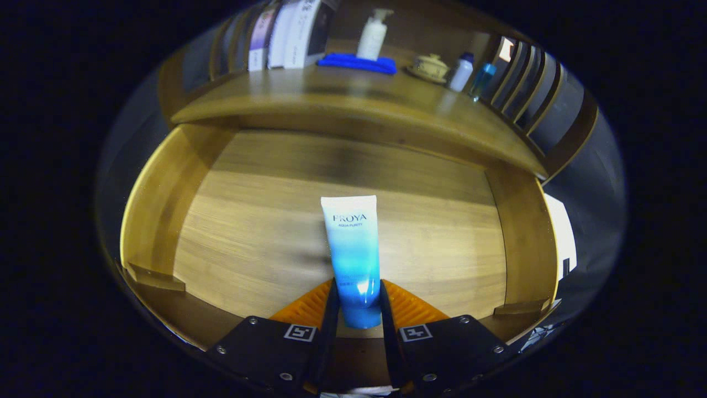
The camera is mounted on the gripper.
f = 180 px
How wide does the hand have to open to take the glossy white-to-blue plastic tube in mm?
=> 32 mm
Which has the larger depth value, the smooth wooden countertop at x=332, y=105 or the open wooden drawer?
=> The open wooden drawer
